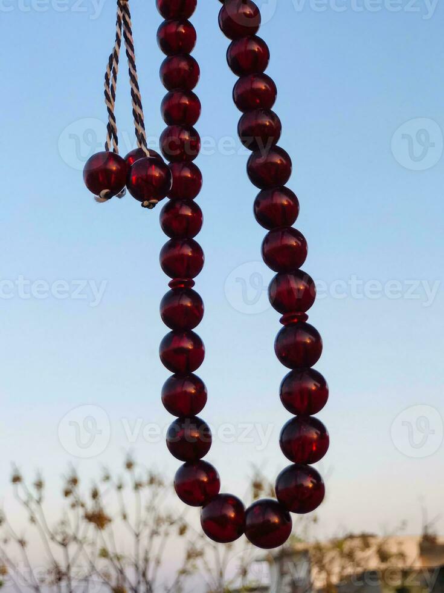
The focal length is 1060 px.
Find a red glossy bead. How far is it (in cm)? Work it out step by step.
Location: (223, 518)
Edges: (218, 543), (229, 494)
Span in pixels = √((229 − 218)² + (543 − 494)²) = 50 px
Real span ≈ 1.0 cm
Distance from the camera = focal length × real span ÷ span in pixels = 1060 × 1.0 ÷ 50 = 21.2 cm
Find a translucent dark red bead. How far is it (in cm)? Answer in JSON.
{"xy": [267, 524], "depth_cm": 21.3}
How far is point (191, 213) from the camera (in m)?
0.24
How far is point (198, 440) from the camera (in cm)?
22.3
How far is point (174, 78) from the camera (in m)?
0.24
